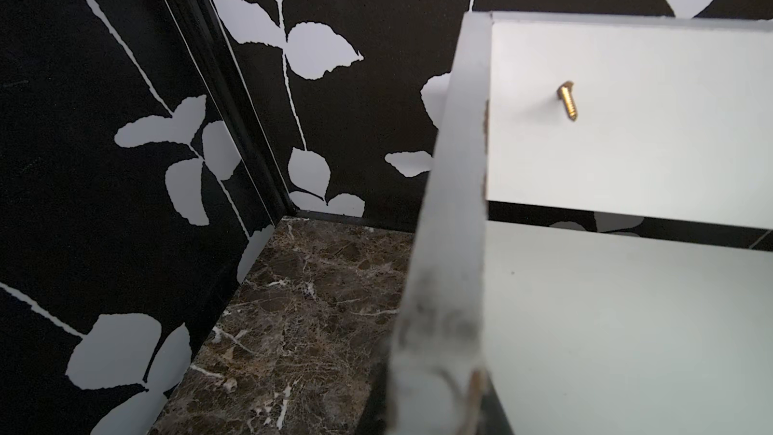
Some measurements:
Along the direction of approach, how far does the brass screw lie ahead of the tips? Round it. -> About 6 cm, forward only.
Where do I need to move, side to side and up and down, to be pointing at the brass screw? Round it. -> Shift 5 cm to the right and 6 cm up.
